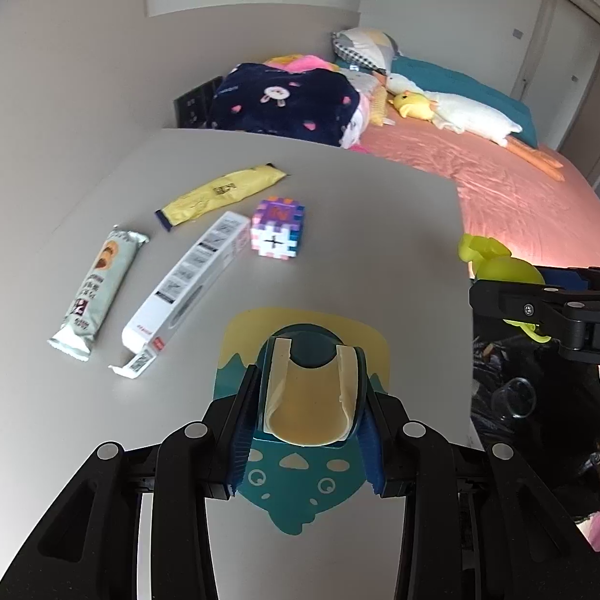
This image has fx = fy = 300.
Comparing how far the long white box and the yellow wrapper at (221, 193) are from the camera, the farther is the yellow wrapper.
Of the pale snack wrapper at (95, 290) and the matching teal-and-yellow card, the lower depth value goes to the matching teal-and-yellow card.
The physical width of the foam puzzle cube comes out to 4 cm.
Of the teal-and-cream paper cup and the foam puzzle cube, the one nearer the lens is the teal-and-cream paper cup.
